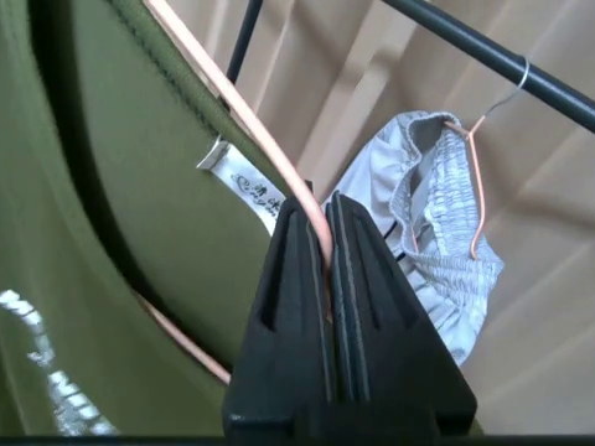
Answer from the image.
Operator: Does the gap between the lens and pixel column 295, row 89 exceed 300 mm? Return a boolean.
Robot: true
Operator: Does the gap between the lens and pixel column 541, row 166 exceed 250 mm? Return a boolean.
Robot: true
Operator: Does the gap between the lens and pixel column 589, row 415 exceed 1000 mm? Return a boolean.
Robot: false
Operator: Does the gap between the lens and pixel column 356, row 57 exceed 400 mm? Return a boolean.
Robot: true
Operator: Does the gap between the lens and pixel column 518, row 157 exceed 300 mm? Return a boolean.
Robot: true
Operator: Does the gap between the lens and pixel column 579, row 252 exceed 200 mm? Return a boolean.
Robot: true
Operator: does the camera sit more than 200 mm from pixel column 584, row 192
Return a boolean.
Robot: true
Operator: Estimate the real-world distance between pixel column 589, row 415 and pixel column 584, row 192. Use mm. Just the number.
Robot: 365
